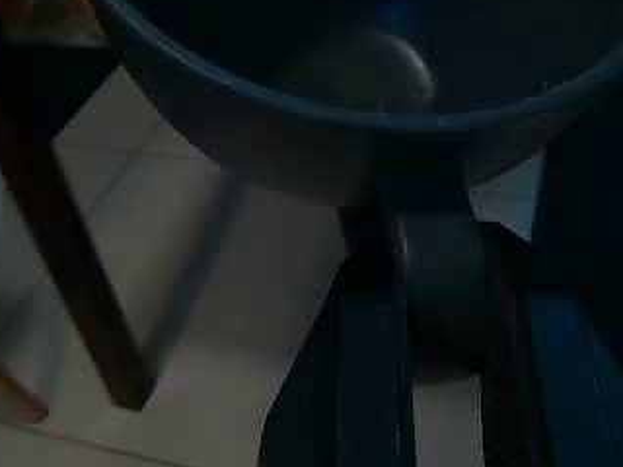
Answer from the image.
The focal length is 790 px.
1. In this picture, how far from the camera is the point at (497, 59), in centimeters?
15.1
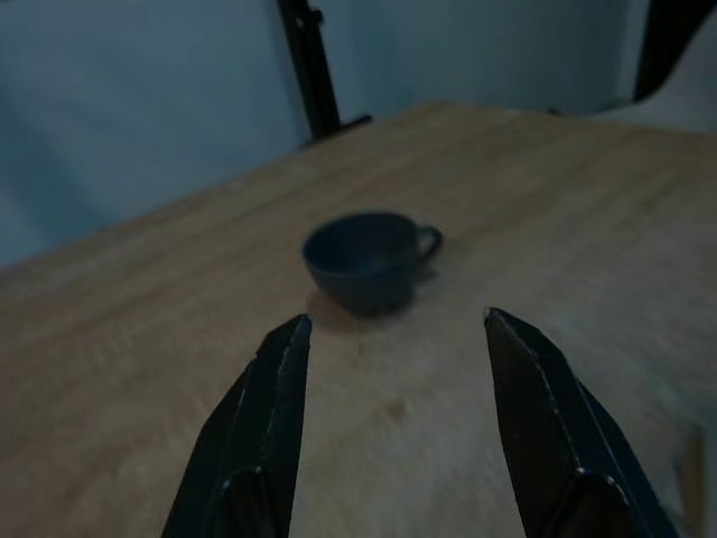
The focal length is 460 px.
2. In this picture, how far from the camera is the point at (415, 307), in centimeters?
36.7
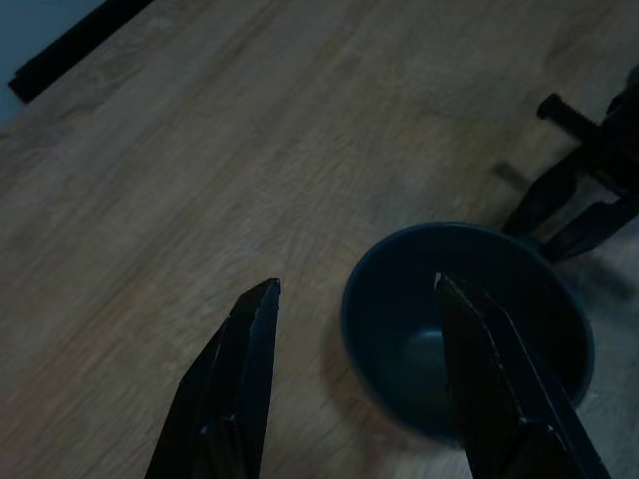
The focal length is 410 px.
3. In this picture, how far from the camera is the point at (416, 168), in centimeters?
28.6
